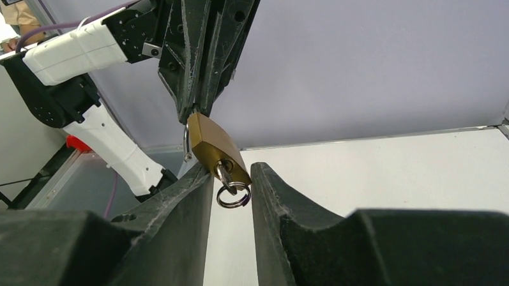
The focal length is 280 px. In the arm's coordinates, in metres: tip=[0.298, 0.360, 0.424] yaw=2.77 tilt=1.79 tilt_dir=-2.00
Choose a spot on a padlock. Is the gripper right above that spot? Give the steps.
Padlock: pixel (214, 149)
Spot straight below the gripper: (231, 165)
Error right in the image ≈ -0.002 m
Error up in the image ≈ -0.011 m (as if seen from straight overhead; perspective puts the point's pixel above the landing spot)
Image right, in the arm's axes = (cos(yaw), sin(yaw)) = (cos(2.77), sin(2.77)) = (-0.932, 0.363)
Image up, in the arm's axes = (-sin(yaw), cos(yaw)) = (-0.363, -0.932)
Move = error right · image right + error up · image up = -0.002 · (-0.932, 0.363) + (-0.011) · (-0.363, -0.932) = (0.006, 0.010) m
Target = tip + move = (0.298, 0.360) + (0.006, 0.010) = (0.304, 0.370) m
Length of the move = √(0.006² + 0.010²) = 0.012 m
Lined up (within 0.02 m)? 0.012 < 0.02, so yes
